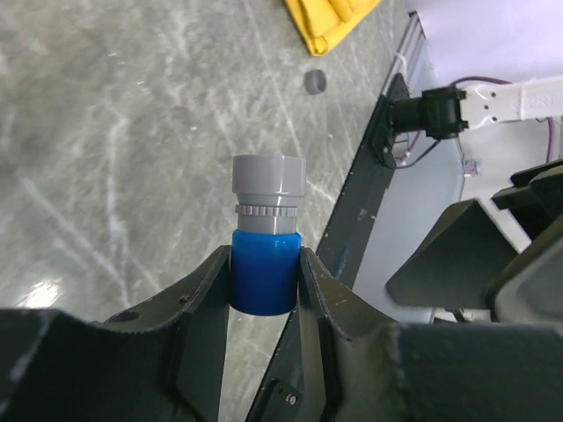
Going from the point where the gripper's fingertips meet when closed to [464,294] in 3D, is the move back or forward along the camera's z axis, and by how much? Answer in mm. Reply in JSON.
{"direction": "forward", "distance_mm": 22}

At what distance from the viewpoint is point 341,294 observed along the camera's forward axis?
0.09m

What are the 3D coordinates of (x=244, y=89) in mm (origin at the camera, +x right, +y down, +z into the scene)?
(-41, -141, 391)

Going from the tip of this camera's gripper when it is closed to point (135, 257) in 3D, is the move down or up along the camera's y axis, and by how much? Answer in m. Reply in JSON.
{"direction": "down", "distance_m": 0.021}

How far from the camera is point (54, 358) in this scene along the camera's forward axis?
3.4 cm

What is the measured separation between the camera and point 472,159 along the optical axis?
1.11 m

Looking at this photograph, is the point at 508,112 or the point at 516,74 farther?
the point at 516,74

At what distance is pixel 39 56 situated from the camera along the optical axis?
0.24 m

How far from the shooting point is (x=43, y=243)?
25.0 cm

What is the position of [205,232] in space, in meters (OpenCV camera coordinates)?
(-0.078, 0.020, 0.357)

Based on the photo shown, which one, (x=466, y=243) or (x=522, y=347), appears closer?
(x=522, y=347)

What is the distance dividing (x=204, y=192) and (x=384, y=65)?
1.603ft

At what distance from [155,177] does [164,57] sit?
0.366 ft

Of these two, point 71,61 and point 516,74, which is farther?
point 516,74

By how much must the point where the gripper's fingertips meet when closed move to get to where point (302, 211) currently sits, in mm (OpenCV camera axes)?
(36, -20, 329)

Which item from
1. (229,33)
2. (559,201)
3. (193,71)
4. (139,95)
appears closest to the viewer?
(559,201)

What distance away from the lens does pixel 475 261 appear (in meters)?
0.18

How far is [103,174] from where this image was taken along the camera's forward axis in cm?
28.0

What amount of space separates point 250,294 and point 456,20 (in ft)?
2.84

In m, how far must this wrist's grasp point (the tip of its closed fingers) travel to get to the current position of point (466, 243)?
0.11

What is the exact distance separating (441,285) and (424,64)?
792 mm

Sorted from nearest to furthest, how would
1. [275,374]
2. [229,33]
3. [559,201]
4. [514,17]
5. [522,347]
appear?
1. [522,347]
2. [559,201]
3. [229,33]
4. [275,374]
5. [514,17]

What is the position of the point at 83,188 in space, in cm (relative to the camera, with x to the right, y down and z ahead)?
(-15.5, -1.9, 26.9)

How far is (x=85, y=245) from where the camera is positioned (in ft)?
0.89

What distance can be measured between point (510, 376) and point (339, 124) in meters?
0.54

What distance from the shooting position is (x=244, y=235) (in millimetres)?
128
